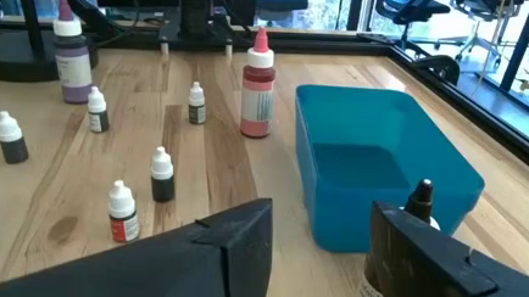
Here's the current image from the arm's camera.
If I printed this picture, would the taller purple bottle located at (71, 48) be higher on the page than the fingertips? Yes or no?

Yes

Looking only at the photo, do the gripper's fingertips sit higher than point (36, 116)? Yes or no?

No

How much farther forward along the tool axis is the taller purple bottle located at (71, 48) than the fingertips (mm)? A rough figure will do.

358

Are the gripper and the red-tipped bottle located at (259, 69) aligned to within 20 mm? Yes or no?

No

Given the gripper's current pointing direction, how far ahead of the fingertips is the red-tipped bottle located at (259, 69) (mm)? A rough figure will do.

314

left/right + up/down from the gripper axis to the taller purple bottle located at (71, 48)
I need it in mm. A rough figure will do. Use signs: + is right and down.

[-256, -7]

